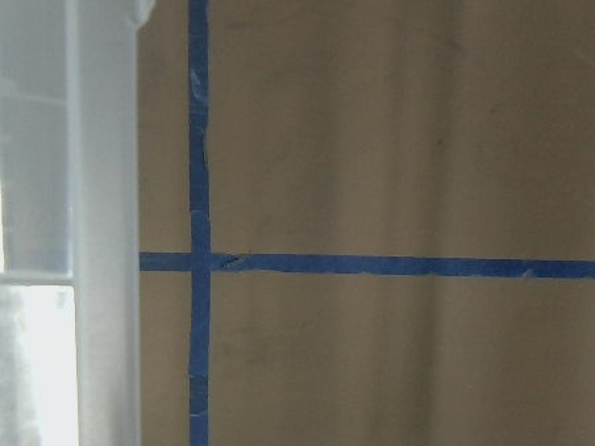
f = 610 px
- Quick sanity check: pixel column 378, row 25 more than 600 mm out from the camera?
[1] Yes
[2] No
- [2]
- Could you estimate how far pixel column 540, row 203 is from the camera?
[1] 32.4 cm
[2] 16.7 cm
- [1]
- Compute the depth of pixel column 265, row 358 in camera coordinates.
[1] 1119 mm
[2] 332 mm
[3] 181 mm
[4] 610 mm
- [2]
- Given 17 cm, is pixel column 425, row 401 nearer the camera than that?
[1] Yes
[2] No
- [2]
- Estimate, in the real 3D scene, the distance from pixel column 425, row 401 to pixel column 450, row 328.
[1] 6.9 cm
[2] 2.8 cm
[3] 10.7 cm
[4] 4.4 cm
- [4]
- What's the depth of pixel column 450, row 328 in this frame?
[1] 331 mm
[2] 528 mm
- [1]
